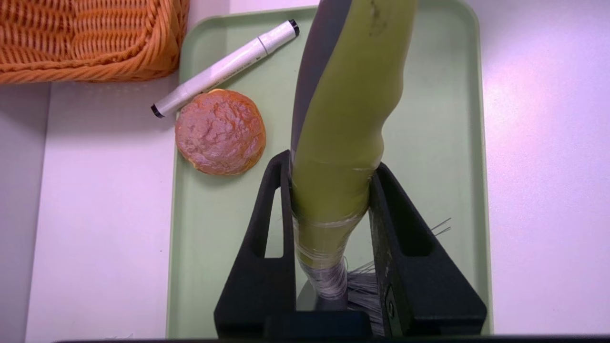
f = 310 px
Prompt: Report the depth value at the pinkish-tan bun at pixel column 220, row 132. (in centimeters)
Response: 23.0 cm.

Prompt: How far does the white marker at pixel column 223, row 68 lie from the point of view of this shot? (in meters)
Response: 0.273 m.

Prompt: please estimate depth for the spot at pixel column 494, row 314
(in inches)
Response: 9.3 in.

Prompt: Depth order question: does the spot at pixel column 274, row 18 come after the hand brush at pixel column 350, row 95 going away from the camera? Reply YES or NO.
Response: YES.

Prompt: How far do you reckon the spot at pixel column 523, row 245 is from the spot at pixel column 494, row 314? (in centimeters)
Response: 5.8 cm.

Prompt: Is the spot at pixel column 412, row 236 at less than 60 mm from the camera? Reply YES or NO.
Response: NO.

